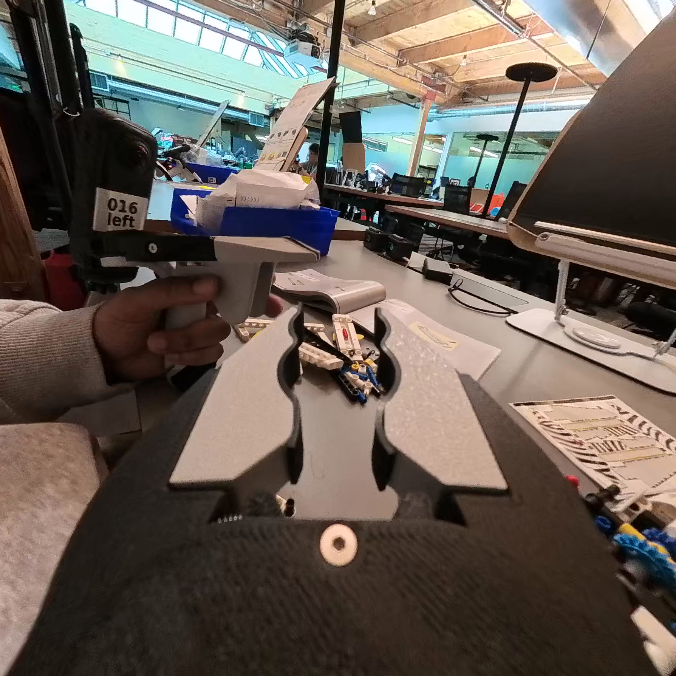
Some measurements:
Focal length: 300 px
How much distance separates the camera from pixel (353, 345), in mm?
Answer:
344
does pixel (79, 430) exceed 88 mm in distance from the camera
Answer:
Yes.
Pixel (54, 169) is how far from the camera, in mm?
Answer:
648
How long would a straight line from pixel (389, 306) to pixel (54, 169) be, in mm?
Answer:
772
Of the two, pixel (46, 220) and pixel (102, 645), which one is farther back?
Answer:
pixel (46, 220)
Please tell me the depth of pixel (389, 306) as seen from the camera. In mm, please.
Answer:
458
How much distance separates the camera from pixel (468, 427), in mm?
Answer:
75
Between pixel (353, 345) and pixel (79, 430), how far is it, in mm?
Answer:
240
